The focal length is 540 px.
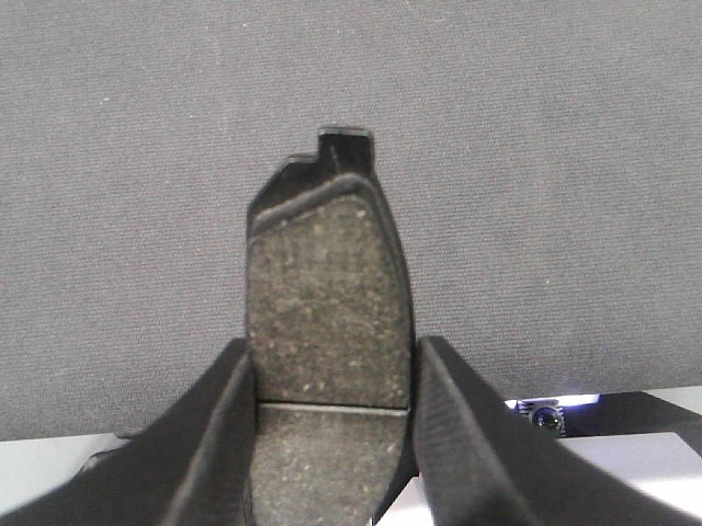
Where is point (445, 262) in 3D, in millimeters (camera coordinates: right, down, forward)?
(63, 14, 319)

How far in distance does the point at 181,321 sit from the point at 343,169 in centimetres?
25.0

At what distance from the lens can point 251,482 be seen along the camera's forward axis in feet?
0.377

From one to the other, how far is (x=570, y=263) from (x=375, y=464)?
24.0 cm

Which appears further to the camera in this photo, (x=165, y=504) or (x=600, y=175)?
(x=600, y=175)

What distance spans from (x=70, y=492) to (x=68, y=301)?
0.293 m

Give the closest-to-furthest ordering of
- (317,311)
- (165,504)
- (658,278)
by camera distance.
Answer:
(165,504)
(317,311)
(658,278)

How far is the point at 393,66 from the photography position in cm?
33.8

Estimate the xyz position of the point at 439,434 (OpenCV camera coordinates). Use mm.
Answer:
(18, 34, 95)

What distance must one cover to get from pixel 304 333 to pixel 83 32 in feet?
1.105

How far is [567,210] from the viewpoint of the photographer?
12.55 inches

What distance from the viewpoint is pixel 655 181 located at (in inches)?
12.58

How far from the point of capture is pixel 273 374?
0.350 ft

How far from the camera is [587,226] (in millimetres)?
317

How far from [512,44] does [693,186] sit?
136 millimetres

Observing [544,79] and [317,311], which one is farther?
[544,79]

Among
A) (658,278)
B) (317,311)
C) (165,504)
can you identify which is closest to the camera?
(165,504)

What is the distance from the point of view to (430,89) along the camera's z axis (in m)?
0.335

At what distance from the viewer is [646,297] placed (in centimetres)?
31.0

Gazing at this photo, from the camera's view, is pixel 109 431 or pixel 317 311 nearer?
pixel 317 311

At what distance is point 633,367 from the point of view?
0.306 metres

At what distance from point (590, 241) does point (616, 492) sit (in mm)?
276

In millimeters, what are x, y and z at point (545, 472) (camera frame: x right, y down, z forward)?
(26, 30, 70)
